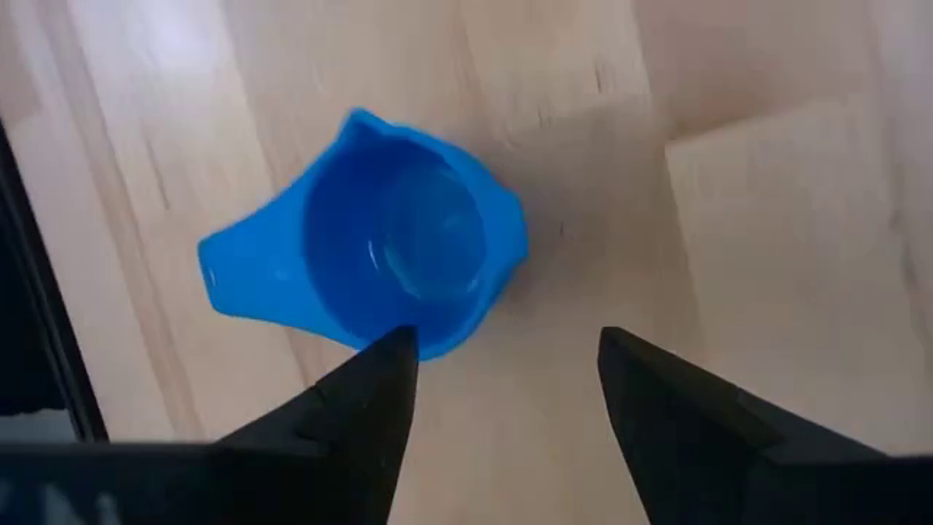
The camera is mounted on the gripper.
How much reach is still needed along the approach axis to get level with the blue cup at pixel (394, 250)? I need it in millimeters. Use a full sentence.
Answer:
Ignoring sideways offset, the blue cup at pixel (394, 250) is ahead of the fingertips along the gripper's axis by 46 mm.
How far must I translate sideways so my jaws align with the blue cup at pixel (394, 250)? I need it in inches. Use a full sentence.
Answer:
The lateral offset of the blue cup at pixel (394, 250) from the gripper fingertips is 1.3 in to the left.
